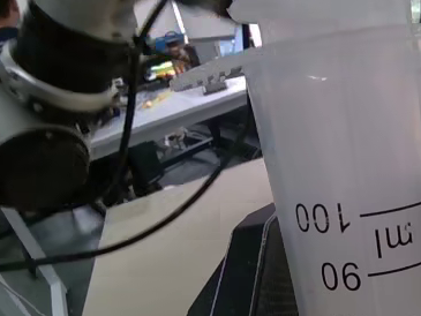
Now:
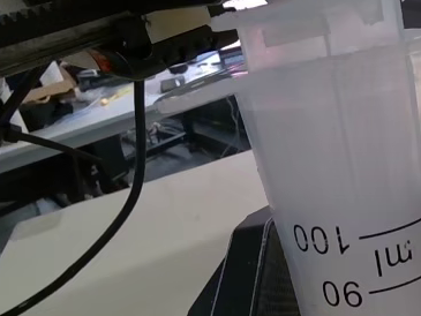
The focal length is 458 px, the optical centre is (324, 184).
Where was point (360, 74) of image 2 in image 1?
moved
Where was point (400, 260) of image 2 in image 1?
moved
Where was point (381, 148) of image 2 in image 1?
moved
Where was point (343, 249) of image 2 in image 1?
moved
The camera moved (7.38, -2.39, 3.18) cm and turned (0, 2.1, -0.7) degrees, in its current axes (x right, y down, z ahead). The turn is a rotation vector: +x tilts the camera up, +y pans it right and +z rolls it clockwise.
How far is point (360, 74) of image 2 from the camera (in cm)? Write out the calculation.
Same point in image 1: it moved, so can't triangulate
Estimated depth ~ 6.8 cm
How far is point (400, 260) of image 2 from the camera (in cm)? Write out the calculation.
Same point in image 1: it moved, so can't triangulate
Estimated depth ~ 7.5 cm
